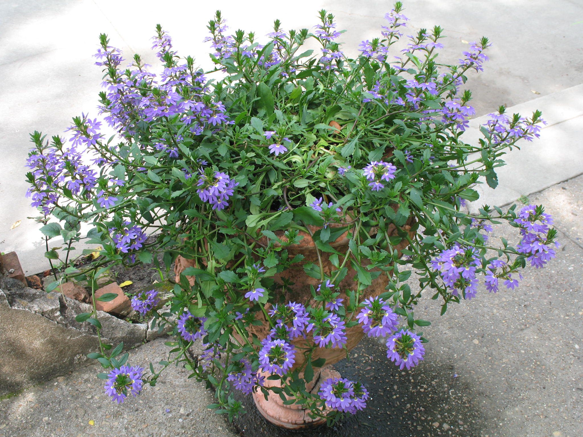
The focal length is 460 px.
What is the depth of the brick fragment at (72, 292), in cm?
217.4
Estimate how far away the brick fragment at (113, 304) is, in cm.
221.9
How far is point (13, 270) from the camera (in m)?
2.141
